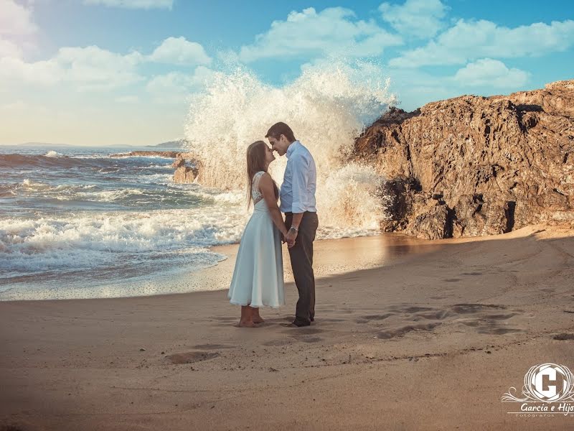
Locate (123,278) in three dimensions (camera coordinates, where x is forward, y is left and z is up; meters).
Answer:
(7.55, 2.41, -0.93)

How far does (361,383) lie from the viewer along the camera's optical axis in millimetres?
2971

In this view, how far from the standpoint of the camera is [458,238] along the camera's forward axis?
9.66 meters

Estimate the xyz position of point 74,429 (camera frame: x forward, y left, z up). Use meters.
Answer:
(2.44, 1.01, -1.02)

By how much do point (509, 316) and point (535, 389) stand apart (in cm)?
154

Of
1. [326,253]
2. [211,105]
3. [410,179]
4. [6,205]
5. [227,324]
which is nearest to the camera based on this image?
[227,324]

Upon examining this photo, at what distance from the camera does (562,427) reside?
2483 mm

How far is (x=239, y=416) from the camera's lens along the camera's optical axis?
2.61m

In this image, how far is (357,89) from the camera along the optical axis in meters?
14.6

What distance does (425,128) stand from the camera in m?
12.2

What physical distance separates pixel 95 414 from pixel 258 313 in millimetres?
2218

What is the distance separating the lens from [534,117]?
10392 millimetres

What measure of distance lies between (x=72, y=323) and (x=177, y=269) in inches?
136

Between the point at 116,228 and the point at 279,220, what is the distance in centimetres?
752

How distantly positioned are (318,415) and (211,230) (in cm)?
951

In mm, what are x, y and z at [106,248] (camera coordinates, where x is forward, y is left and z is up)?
(9635, 3405, -629)

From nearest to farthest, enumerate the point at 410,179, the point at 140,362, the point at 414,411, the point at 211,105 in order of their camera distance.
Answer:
the point at 414,411
the point at 140,362
the point at 410,179
the point at 211,105

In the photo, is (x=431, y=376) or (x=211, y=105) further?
(x=211, y=105)

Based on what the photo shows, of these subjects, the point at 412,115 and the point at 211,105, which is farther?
the point at 211,105

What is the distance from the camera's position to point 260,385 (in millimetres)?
2997

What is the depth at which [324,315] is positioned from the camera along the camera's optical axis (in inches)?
192

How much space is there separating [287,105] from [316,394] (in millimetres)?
12761

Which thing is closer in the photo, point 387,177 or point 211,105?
point 387,177
